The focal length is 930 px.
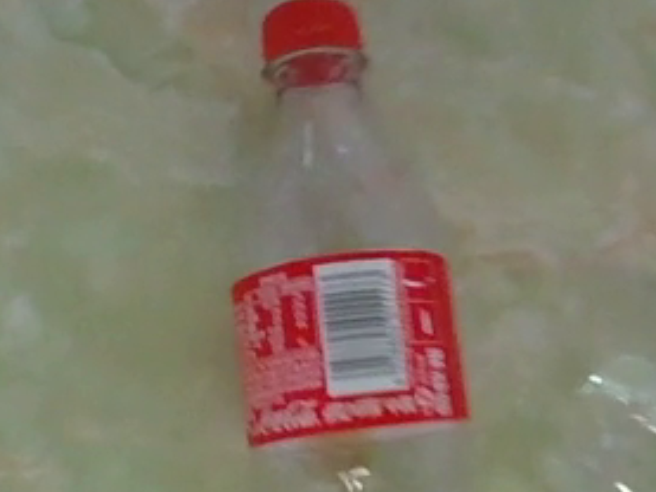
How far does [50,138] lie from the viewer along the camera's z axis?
0.295m

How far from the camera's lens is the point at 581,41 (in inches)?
13.61

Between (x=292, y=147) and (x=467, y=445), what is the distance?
0.113 meters

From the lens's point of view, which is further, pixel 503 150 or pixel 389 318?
pixel 503 150

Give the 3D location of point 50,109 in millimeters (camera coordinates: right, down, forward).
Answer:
(-86, -42, 297)

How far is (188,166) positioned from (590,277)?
14.2cm

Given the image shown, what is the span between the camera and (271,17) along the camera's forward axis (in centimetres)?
30.0

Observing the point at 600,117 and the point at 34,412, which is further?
the point at 600,117

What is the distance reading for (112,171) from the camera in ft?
0.971

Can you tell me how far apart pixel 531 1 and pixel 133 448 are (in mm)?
212

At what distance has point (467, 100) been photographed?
329 millimetres

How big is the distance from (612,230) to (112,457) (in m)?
0.186

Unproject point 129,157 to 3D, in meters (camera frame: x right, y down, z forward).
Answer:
(-0.062, -0.027, 0.298)

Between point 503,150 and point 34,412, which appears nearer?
point 34,412

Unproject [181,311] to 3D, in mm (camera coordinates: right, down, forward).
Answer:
(-45, 20, 288)

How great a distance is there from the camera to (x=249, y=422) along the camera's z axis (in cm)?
24.8

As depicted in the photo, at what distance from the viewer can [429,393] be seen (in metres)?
0.235

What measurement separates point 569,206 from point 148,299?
14.8cm

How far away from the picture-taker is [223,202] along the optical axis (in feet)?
0.986

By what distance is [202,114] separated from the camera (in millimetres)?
307

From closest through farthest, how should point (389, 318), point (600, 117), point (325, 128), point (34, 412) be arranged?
point (389, 318), point (34, 412), point (325, 128), point (600, 117)

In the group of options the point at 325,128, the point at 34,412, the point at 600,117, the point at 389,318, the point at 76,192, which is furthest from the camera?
the point at 600,117
